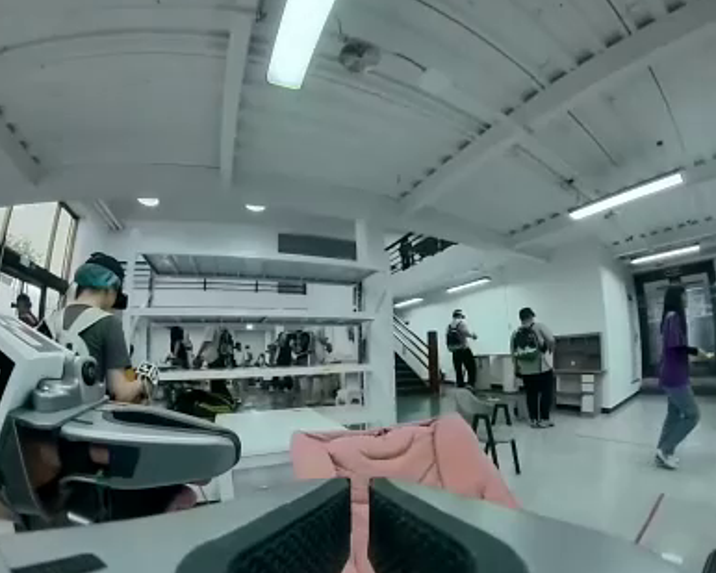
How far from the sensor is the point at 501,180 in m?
2.90

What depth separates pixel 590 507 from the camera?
1199mm

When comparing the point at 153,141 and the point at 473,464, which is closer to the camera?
the point at 473,464

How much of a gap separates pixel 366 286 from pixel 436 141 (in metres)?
1.51

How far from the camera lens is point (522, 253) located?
4339 millimetres

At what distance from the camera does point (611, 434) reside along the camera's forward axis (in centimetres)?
237.7

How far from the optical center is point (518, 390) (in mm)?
4557

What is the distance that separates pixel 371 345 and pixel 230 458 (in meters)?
2.60

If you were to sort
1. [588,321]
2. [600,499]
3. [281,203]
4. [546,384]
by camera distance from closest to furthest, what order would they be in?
[600,499] < [281,203] < [546,384] < [588,321]

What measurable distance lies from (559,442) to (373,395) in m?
2.30

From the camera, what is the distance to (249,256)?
2006mm

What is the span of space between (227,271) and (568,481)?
11.256 ft

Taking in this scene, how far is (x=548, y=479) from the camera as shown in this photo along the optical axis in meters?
1.74

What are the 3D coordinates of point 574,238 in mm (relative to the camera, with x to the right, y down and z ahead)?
(3603, -942, 4097)

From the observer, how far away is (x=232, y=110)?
173.8 cm

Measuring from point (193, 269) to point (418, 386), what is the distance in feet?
14.08

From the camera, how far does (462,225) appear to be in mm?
3823

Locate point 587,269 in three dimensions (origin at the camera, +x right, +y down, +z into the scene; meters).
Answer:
(3.844, -0.428, 4.018)

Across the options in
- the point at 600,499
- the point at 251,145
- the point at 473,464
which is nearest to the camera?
the point at 473,464

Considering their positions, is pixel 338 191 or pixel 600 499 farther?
pixel 338 191

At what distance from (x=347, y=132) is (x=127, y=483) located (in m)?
2.66

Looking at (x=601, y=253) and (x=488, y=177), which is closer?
(x=488, y=177)

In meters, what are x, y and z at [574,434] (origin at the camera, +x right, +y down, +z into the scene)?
(2.718, 1.725, 2.634)
